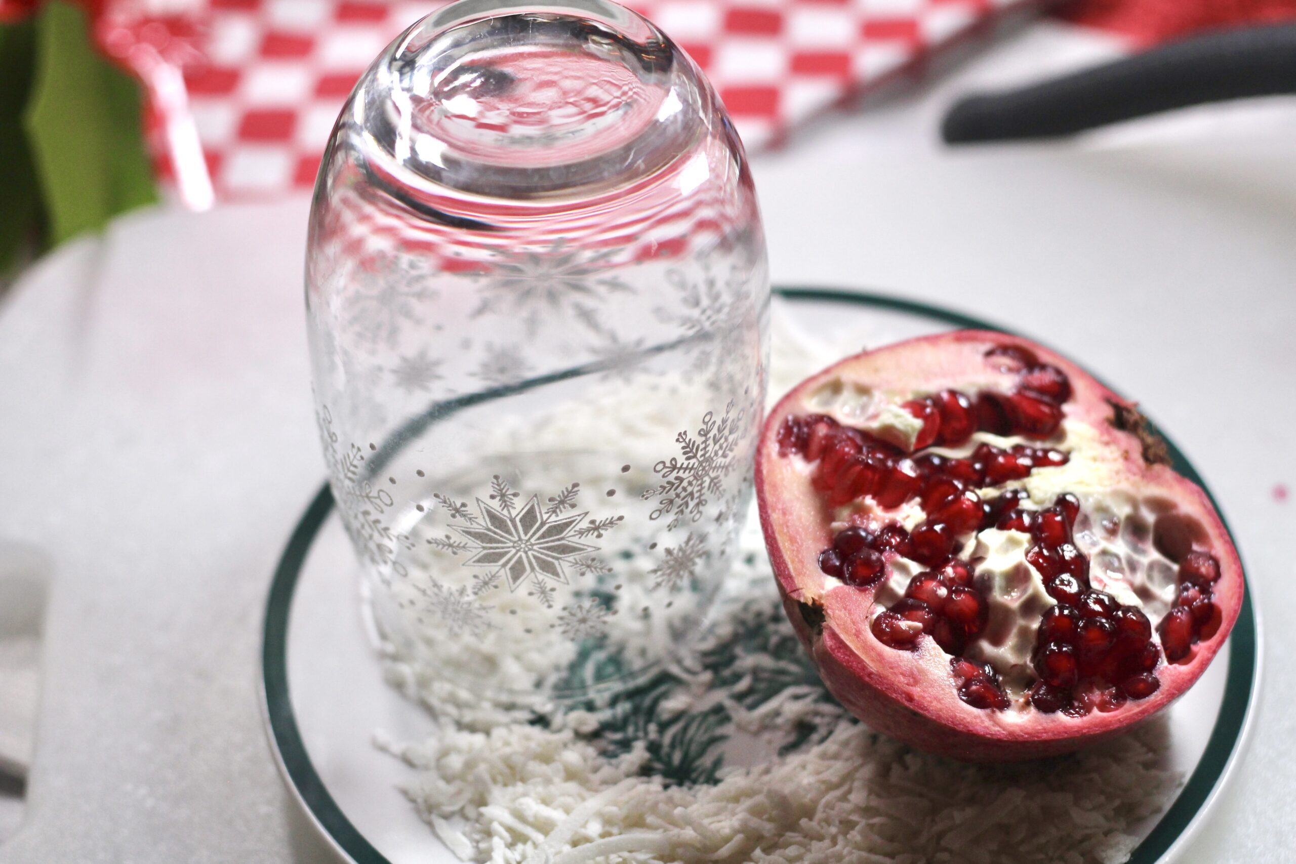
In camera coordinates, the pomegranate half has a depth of 32.7 cm.
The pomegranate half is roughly 8.8 cm across.
